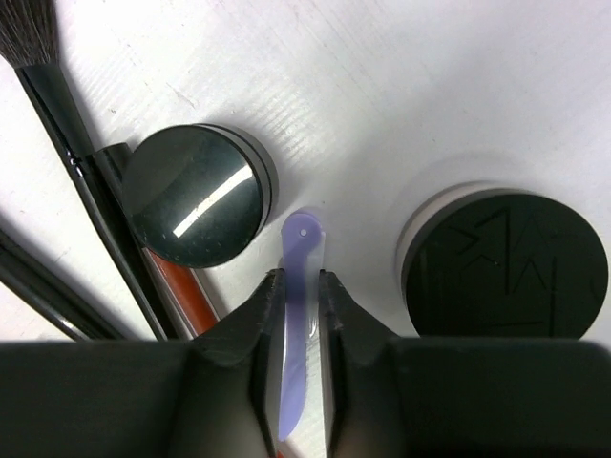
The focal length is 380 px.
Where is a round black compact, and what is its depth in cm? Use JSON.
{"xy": [198, 181], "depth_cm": 11.4}
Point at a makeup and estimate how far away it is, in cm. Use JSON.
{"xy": [29, 23], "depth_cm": 13.0}
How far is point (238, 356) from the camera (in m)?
0.07
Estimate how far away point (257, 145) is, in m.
0.13
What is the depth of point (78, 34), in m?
0.14
